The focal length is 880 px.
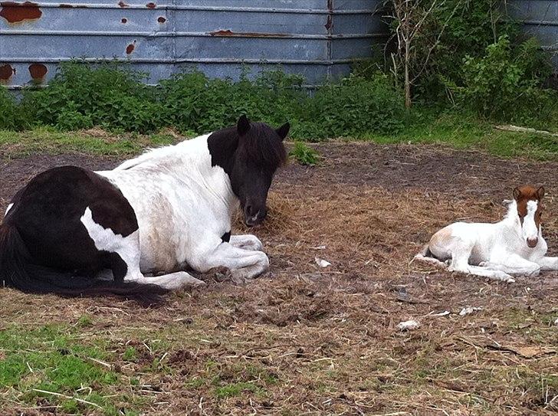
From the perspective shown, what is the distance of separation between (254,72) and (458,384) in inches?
409

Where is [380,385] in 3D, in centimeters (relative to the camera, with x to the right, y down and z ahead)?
(48, 84, 414)

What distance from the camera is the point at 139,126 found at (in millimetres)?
12055

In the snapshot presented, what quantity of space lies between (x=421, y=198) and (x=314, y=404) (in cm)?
542

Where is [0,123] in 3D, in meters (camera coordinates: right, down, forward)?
(-3.74, -1.13, 11.77)

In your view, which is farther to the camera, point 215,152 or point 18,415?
point 215,152

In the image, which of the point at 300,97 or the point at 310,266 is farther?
the point at 300,97

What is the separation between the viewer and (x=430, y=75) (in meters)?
14.4

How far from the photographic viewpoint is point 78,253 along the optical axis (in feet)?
18.4

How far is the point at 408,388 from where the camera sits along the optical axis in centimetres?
411

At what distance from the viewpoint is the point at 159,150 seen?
21.7 feet

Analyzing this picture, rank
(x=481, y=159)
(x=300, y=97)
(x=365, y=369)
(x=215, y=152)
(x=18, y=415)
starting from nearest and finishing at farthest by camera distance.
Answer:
(x=18, y=415)
(x=365, y=369)
(x=215, y=152)
(x=481, y=159)
(x=300, y=97)

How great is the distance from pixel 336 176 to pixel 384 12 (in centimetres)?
586

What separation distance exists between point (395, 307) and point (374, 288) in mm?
483

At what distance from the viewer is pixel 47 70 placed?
12.8 m

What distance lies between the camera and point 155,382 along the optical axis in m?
4.05

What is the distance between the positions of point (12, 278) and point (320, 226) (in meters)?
3.12

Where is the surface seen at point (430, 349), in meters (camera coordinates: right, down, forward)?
(0.80, 0.75, 4.63)

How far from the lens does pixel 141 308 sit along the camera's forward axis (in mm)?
5312

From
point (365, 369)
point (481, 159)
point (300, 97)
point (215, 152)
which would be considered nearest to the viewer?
point (365, 369)

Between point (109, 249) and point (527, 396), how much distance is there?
2.84 meters

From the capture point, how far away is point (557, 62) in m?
13.9

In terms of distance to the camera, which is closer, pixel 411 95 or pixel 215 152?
pixel 215 152
